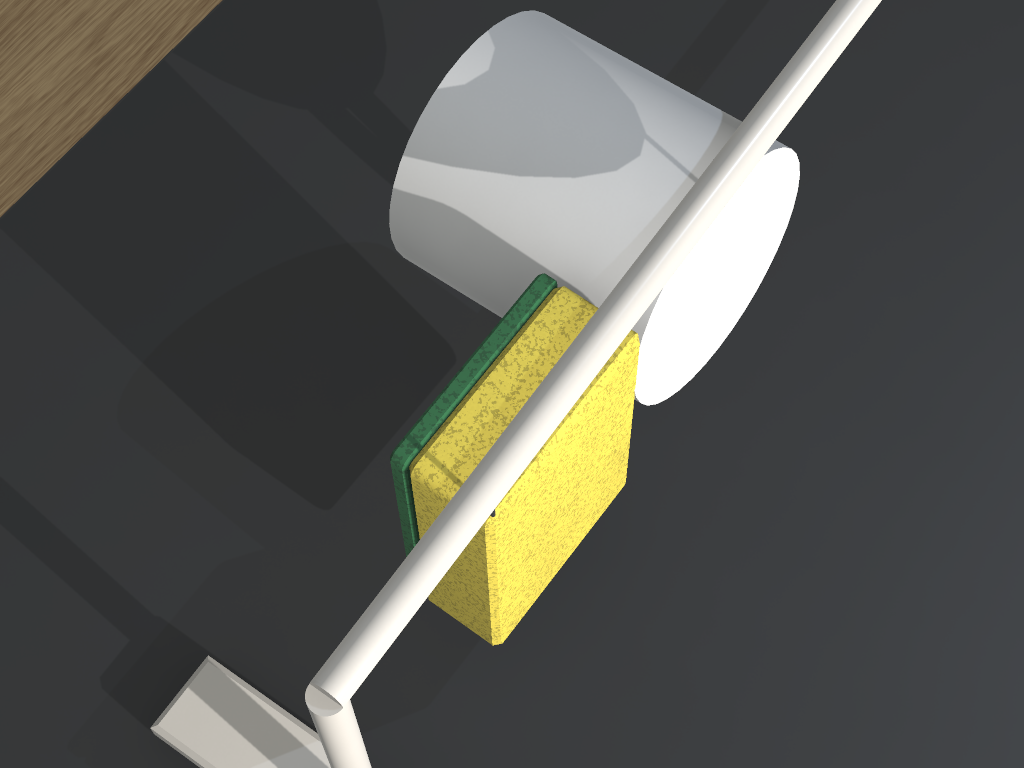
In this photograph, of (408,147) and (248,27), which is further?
(248,27)

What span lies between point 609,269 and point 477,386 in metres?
0.052

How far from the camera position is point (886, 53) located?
79.3 centimetres

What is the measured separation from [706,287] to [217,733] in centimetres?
21.6

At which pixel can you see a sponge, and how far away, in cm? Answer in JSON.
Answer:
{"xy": [548, 482], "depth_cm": 59.1}

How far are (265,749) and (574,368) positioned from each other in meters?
0.198

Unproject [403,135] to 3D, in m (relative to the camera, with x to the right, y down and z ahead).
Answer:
(-0.041, -0.093, 0.782)

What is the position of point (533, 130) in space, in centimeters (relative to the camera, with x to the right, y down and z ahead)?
(0.6, -7.4, 60.8)

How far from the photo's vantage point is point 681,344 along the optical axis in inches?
24.91

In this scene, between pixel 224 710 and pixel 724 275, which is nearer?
pixel 724 275

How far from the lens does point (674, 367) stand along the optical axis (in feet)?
2.097

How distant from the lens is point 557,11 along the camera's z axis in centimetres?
80.3

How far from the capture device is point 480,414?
0.577 metres

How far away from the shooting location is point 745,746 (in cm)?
68.4

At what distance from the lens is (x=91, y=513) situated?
0.721 meters

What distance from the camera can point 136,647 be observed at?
2.301ft

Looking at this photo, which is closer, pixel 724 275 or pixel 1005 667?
pixel 724 275

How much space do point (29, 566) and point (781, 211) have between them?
282mm
